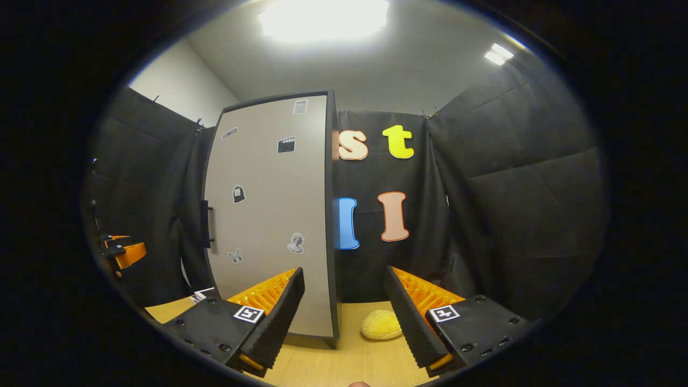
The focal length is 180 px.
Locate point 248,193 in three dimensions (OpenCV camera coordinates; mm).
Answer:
(-228, -9, 363)

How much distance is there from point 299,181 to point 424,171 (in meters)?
0.73

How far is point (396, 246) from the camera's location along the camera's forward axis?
30.80 inches

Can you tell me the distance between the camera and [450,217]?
730mm

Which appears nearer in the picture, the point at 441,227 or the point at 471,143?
the point at 471,143

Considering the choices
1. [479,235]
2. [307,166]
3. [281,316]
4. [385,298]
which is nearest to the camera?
[281,316]

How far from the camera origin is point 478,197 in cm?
54.2

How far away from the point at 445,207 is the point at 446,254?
0.27m

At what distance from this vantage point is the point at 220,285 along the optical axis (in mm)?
347

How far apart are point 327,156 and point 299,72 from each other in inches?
86.94

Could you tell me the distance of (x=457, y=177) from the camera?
0.68 meters

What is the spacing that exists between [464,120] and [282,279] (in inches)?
35.92

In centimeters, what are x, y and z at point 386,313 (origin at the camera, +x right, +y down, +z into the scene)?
(13.8, 43.8, 43.9)

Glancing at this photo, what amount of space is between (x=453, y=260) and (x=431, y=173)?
52.1 centimetres

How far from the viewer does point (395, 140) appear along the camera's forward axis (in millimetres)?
897

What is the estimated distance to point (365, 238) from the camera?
789mm

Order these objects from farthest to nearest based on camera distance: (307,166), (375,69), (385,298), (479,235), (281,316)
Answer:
(375,69) → (385,298) → (479,235) → (307,166) → (281,316)

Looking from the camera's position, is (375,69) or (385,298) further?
(375,69)

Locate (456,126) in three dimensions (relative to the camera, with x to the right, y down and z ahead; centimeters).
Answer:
(54.9, -39.5, 65.5)

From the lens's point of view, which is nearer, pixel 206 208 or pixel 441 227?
pixel 206 208

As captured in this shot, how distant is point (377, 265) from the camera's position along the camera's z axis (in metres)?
0.77

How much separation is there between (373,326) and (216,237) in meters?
0.54

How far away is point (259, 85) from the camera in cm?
171.6
